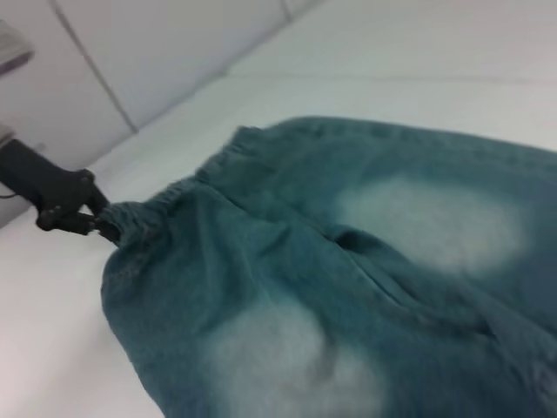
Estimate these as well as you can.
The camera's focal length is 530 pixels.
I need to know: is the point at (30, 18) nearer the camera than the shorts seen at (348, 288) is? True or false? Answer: false
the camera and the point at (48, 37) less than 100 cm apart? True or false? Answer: true
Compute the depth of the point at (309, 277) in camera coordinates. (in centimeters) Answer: 39.6 cm
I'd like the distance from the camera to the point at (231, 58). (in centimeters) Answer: 101.6 cm
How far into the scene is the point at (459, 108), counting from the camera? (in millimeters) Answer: 538 mm
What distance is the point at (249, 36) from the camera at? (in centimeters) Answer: 102.5 cm
